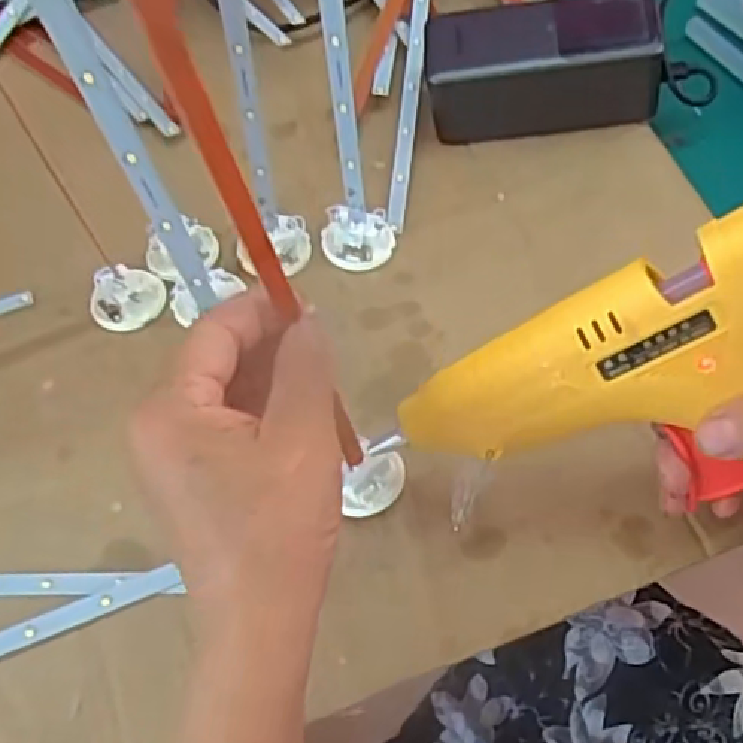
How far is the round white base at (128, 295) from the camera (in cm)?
43.6
